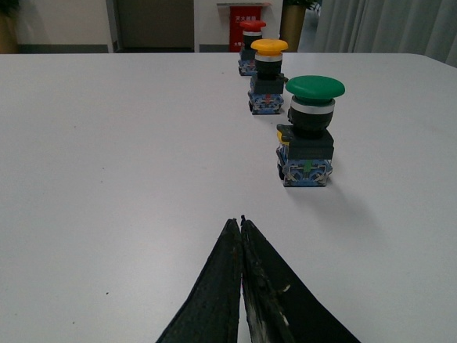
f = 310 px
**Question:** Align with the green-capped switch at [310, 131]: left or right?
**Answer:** right

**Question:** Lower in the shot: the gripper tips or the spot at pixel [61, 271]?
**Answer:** the spot at pixel [61, 271]

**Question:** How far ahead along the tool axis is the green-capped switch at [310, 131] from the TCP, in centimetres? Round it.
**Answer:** ~12 cm

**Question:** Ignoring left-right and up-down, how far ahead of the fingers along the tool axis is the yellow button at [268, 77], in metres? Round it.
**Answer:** ~0.26 m

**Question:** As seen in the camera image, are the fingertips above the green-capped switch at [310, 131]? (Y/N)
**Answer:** N

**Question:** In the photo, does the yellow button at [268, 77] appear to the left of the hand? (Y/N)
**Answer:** N

